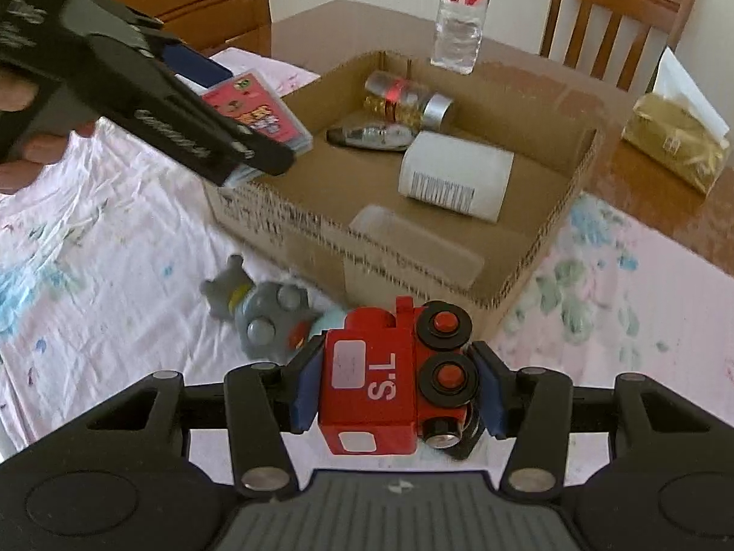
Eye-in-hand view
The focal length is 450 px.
Prompt: Estimate, in the real 3D scene, the distance from the jar at <409, 103> to the red toy truck at <400, 382>. In cm, please. Just the number.
Response: 35.2

Prompt: how wide the jar at <409, 103> is (cm)? Just the number.
Response: 4.4

Prompt: Looking at this photo, what's the depth of the jar at <409, 103> (cm)? Just the number.
Response: 42.8

